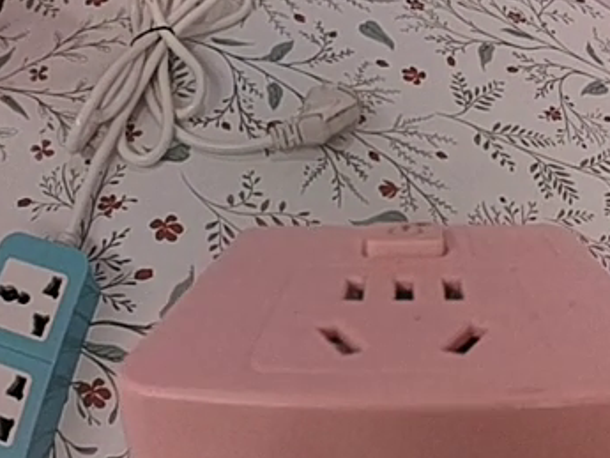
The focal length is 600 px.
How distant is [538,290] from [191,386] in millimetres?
44

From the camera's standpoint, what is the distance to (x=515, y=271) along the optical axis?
79mm

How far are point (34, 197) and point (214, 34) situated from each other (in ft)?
0.542

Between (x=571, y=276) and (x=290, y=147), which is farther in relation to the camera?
(x=290, y=147)

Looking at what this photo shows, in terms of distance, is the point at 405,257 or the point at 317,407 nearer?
the point at 317,407

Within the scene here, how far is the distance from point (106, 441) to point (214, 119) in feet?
0.642

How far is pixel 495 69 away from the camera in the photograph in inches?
16.53

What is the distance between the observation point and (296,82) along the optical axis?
384 mm

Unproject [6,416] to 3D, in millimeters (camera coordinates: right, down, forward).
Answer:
(-129, 80, 231)

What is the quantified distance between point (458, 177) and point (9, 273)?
26.1 centimetres

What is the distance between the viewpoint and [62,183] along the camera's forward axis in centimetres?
32.4

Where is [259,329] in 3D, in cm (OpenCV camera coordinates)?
(-0.5, 1.1, 6.7)

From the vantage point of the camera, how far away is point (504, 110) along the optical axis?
0.400m

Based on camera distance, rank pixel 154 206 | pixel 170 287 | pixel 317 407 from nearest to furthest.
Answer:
pixel 317 407
pixel 170 287
pixel 154 206

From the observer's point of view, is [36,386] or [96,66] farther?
[96,66]

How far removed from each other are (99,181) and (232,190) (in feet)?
0.250

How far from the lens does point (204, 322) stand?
0.227 ft

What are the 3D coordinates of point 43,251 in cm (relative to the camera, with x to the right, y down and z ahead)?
(-12.5, 1.2, 27.1)

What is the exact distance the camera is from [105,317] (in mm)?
291

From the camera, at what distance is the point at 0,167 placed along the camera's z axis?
32.3 centimetres

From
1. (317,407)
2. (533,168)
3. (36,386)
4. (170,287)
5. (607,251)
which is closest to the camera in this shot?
(317,407)

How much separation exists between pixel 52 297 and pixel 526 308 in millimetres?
241

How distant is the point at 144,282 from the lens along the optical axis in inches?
11.93
